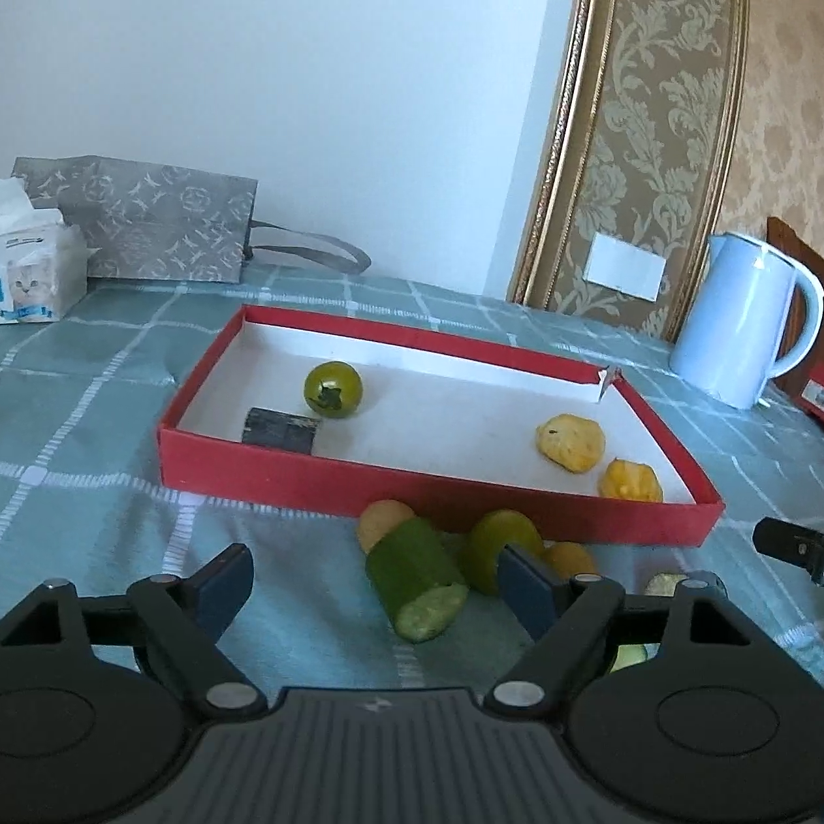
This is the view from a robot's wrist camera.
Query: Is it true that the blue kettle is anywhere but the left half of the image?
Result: Yes.
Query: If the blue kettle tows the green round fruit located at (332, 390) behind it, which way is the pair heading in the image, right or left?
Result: Right.
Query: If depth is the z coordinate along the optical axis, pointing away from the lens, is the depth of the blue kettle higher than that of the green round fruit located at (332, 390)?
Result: Yes.
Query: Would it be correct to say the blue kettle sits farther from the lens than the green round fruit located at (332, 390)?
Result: Yes.
